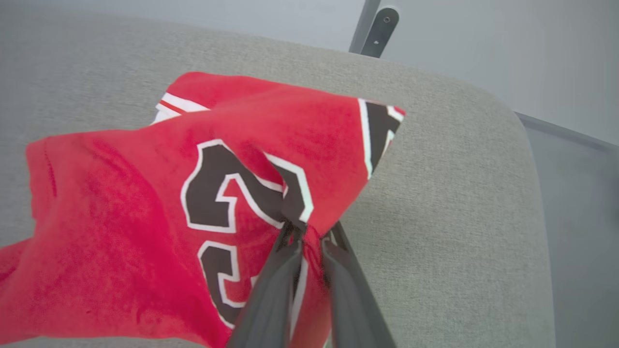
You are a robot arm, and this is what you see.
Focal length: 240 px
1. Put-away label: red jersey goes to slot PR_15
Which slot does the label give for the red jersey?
PR_15
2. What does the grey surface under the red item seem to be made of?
It seems to be covered in a woven grey fabric.
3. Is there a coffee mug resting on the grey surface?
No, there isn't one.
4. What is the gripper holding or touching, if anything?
It is pinching a red cloth item with black and white markings.
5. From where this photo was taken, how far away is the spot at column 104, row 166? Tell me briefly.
The spot at column 104, row 166 sits about 16.2 cm away.
